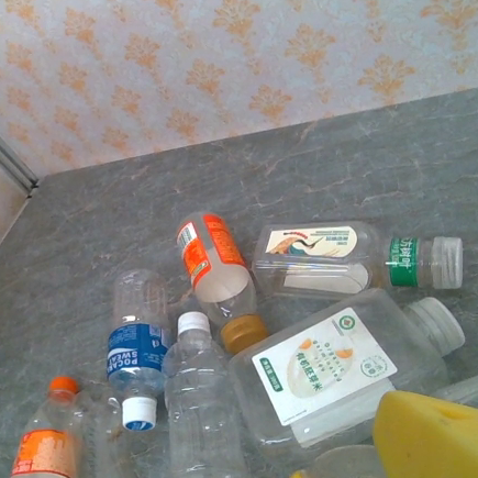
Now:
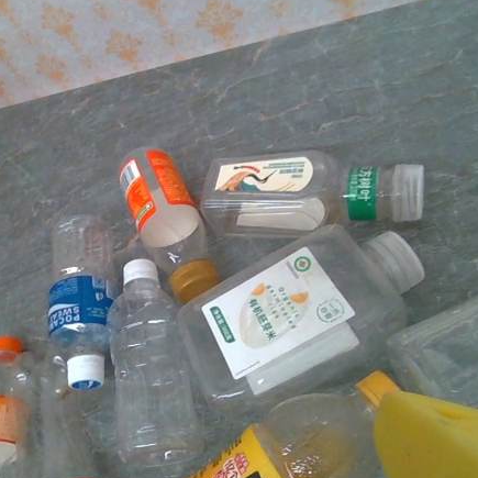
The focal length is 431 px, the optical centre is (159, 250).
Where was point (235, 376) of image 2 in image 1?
[283, 423]
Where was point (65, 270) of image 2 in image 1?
[125, 318]
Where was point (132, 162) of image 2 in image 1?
[189, 224]
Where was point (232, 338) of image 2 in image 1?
[280, 388]
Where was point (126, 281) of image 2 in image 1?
[181, 331]
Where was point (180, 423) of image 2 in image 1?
[229, 464]
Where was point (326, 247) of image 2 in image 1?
[370, 309]
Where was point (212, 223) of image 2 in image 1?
[261, 283]
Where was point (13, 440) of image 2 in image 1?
[68, 474]
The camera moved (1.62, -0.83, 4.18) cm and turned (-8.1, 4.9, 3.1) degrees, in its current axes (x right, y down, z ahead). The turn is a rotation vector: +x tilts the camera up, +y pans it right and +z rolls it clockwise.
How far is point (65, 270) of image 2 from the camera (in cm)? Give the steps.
In image 1: (125, 318)
Lens distortion: small
Corrected for the turn = (125, 318) rotated by (8.1, -4.9, -3.1) degrees = (90, 260)
Parallax in x = 90 - 65 = 25 px
Pixels from centre = 90 - 159 = -69 px
Depth = (focal length × move right - pixels from centre × move ahead) / parallax = (431 × 1.62 - (-69) × 4.18) / 25 = (698.22 - (-288.42)) / 25 = 986.64 / 25 = 39.5 cm
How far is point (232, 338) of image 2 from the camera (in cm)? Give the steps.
In image 1: (280, 388)
Lens distortion: small
Corrected for the turn = (280, 388) rotated by (8.1, -4.9, -3.1) degrees = (243, 316)
Parallax in y = 316 - 338 = -22 px
Pixels from centre = 316 - 250 = 66 px
Depth = (focal length × move down - pixels from centre × move ahead) / parallax = (431 × (-0.83) - 66 × 4.18) / (-22) = (-357.73 - 275.88) / (-22) = -633.61 / (-22) = 28.8 cm
